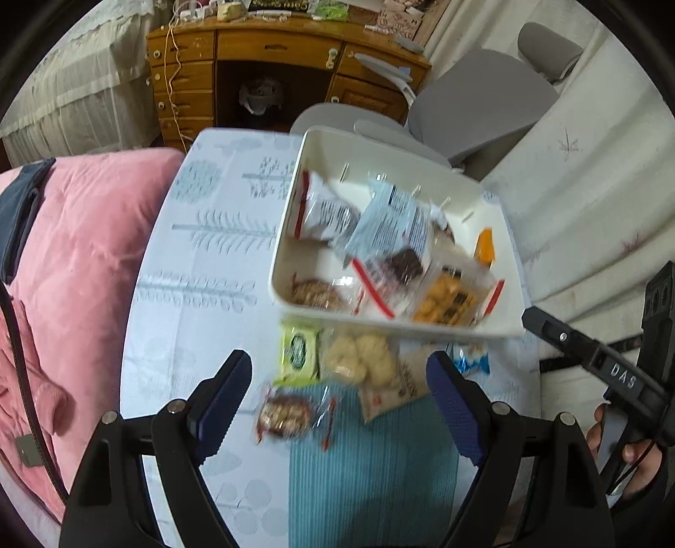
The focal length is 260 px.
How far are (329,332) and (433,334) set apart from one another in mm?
115

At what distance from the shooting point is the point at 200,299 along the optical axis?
271mm

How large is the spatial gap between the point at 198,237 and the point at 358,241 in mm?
203

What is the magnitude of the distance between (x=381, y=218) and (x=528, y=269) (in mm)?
364

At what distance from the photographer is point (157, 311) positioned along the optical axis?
251 mm

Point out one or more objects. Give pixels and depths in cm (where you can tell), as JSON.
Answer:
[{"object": "wooden desk", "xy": [270, 55]}, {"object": "dark brown square cake", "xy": [405, 264], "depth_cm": 31.2}, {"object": "yellow-green packet", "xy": [298, 353], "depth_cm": 26.5}, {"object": "brown nutty cookie", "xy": [291, 415], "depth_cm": 22.5}, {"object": "flat orange packet", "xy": [484, 247], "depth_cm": 27.6}, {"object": "golden biscuit pack", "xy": [447, 302], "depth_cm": 27.9}]

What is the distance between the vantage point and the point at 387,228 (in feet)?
1.09

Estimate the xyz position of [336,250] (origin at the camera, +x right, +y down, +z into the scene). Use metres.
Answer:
(0.001, -0.043, 0.314)

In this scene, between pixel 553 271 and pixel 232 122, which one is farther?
pixel 232 122

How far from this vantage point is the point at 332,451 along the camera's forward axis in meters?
0.25

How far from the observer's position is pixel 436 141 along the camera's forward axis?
0.63m

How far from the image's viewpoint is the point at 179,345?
0.25m

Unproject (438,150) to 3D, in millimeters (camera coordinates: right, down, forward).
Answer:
(288, -377, 614)

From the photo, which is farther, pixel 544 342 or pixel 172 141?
pixel 172 141

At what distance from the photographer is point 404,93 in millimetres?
765

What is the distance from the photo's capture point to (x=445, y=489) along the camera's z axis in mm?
256

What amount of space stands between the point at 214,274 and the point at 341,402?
0.21 metres
